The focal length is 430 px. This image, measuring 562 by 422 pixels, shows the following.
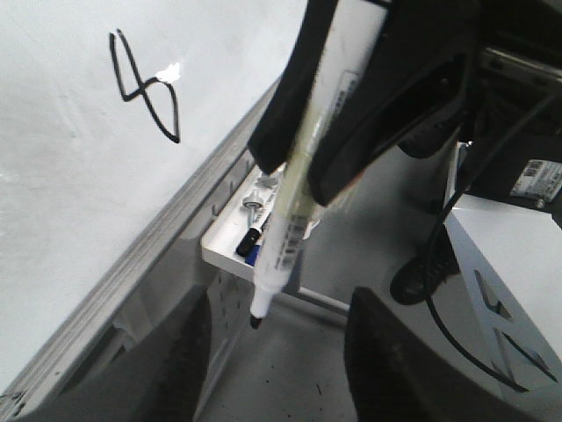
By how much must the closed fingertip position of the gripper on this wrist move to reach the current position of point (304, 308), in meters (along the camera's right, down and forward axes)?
(0.064, 0.287, 1.094)

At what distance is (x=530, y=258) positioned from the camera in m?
0.427

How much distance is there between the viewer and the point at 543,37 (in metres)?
0.153

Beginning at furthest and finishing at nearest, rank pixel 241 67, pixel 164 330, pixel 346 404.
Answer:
pixel 346 404, pixel 241 67, pixel 164 330

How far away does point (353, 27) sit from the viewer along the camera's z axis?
5.47 inches

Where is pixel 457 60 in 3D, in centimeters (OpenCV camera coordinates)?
(6.1, -4.6, 15.2)

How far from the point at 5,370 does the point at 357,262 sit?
3.892ft

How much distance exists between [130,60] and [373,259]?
115.2cm

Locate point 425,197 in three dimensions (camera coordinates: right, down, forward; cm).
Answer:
(50.6, 1.4, 152.9)

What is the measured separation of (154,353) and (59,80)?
0.230 meters

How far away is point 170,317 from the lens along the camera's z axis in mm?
90

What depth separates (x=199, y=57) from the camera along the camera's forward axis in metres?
0.343

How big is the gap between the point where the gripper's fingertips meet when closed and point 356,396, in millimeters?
27

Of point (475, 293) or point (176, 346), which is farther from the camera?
point (475, 293)

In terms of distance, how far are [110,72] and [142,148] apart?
52 millimetres

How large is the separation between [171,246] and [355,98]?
0.186 m

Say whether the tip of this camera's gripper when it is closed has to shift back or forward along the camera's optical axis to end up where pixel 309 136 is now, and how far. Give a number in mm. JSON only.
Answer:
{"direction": "forward", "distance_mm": 30}

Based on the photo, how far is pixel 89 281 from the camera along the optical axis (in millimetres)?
244

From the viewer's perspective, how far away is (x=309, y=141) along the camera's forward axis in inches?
5.76

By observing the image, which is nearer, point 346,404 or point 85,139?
point 85,139

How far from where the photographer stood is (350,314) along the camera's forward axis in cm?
10.6

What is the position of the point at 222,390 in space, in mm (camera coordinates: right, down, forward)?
(-142, 473, 1047)

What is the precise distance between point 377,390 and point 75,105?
0.794 feet

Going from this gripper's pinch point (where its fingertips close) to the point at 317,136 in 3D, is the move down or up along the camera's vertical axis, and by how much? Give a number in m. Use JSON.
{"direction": "up", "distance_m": 0.052}

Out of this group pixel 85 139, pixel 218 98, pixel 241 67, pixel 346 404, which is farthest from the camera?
pixel 346 404

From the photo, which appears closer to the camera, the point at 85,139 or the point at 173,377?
the point at 173,377

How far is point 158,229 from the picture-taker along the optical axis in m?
0.283
